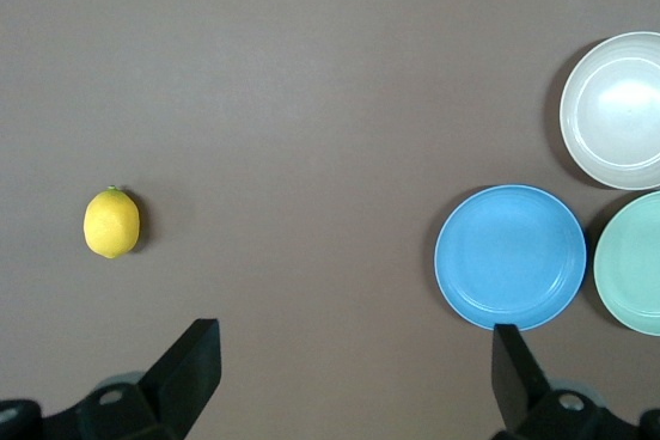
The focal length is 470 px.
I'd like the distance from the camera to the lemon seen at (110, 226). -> About 0.575 meters
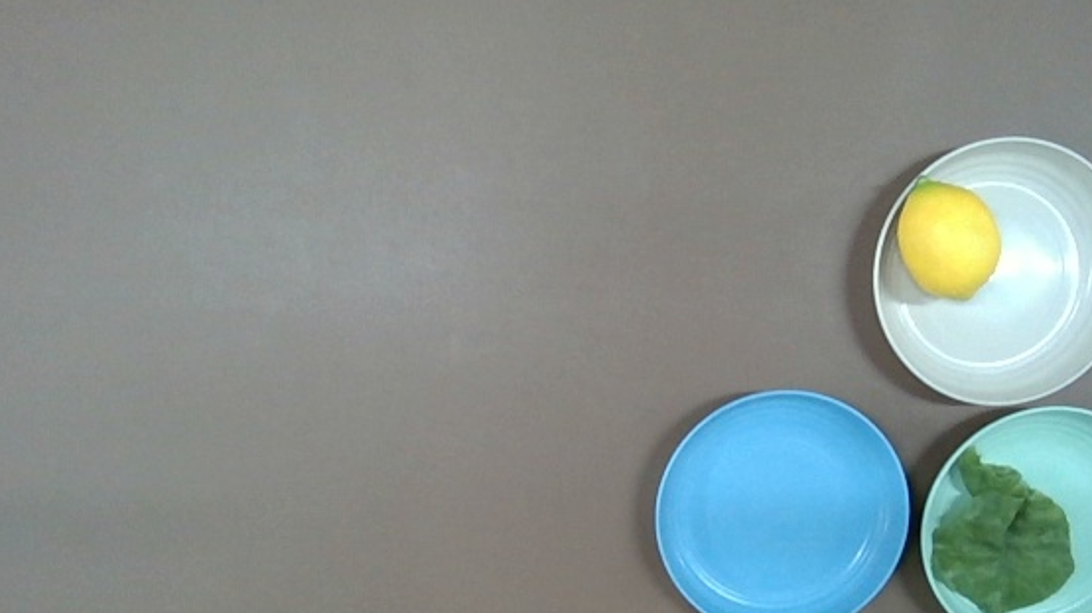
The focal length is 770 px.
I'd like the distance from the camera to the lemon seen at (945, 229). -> About 0.526 meters
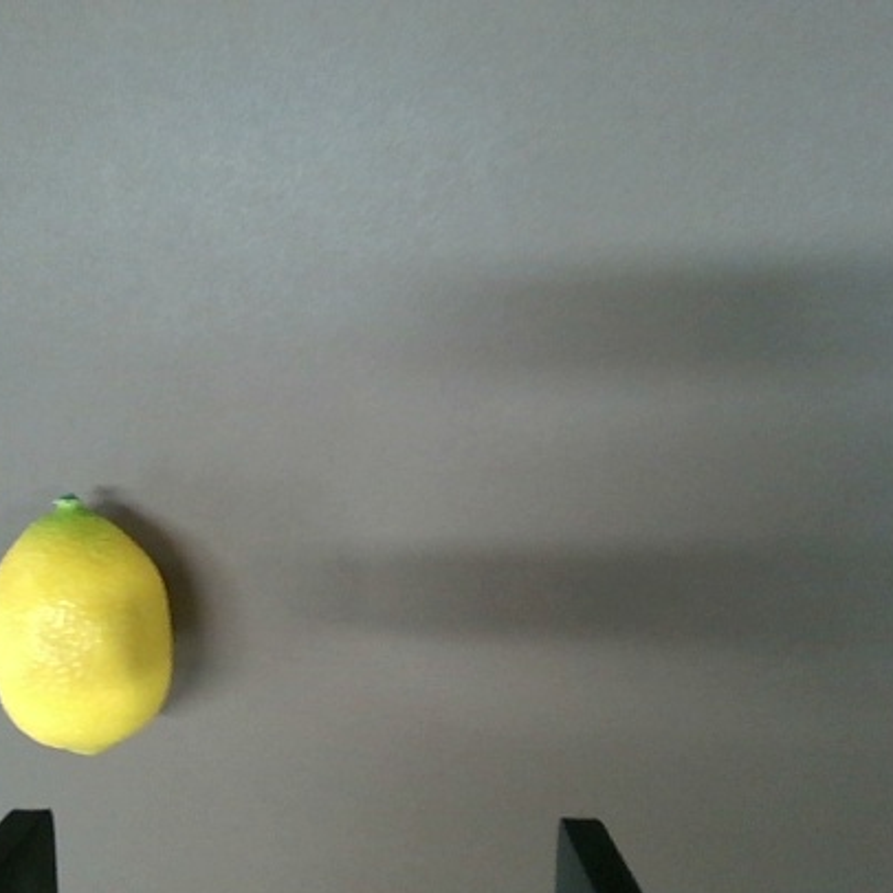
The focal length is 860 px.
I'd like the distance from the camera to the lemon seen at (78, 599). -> About 0.281 meters
